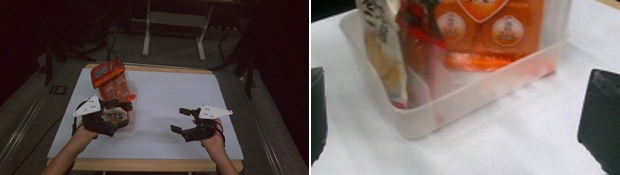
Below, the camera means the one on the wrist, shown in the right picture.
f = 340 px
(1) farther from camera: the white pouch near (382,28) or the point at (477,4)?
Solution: the point at (477,4)
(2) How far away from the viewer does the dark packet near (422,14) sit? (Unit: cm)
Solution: 29.5 cm
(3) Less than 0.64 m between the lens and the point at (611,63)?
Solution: yes
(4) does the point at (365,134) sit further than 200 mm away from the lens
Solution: yes
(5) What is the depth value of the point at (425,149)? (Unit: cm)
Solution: 33.5 cm
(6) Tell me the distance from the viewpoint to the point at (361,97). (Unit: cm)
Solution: 39.5 cm
